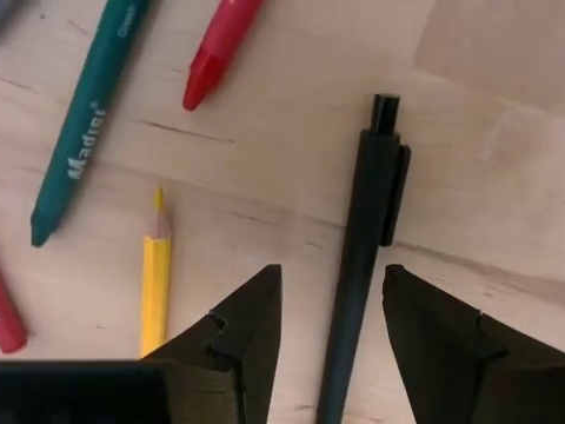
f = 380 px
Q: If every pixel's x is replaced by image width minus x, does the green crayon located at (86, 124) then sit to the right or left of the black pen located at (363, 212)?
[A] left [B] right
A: [B] right
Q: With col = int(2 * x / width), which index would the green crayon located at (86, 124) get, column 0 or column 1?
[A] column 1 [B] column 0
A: [B] column 0
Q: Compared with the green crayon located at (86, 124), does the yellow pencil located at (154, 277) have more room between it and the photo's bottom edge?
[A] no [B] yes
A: [A] no
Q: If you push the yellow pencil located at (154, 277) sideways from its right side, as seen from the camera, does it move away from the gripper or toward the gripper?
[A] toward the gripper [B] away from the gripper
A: [B] away from the gripper
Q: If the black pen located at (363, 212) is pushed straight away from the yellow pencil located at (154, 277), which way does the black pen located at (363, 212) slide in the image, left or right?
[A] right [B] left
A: [A] right
